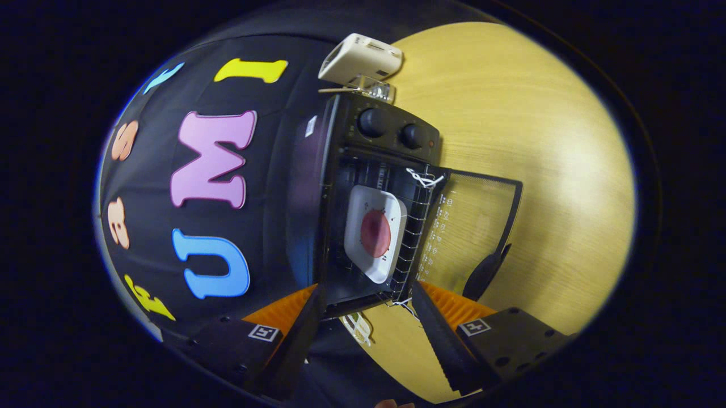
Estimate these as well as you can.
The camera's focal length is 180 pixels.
**Question:** Which sits in front relative to the camera, the spot at pixel (499, 275) or the spot at pixel (264, 239)? Answer in a sentence.
**Answer:** The spot at pixel (499, 275) is nearer the lens.

**Question:** The spot at pixel (400, 79) closer than 150 millimeters to the lens?
**Answer:** no

**Question:** If I'm looking through this camera, how far away is the spot at pixel (450, 166)? Answer in a sentence.
**Answer:** It's 269 millimeters away.

